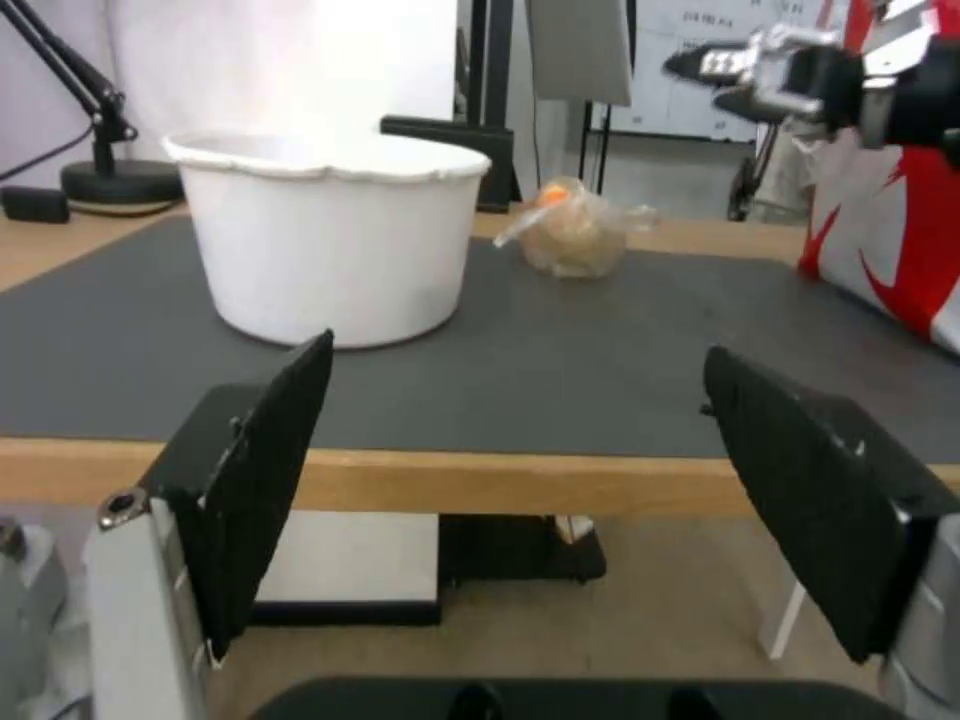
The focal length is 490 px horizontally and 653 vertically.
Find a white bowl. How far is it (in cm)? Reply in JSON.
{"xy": [341, 233], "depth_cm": 28.1}
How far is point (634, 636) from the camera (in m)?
1.18
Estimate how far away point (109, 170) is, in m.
0.64
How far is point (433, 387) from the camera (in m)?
0.30
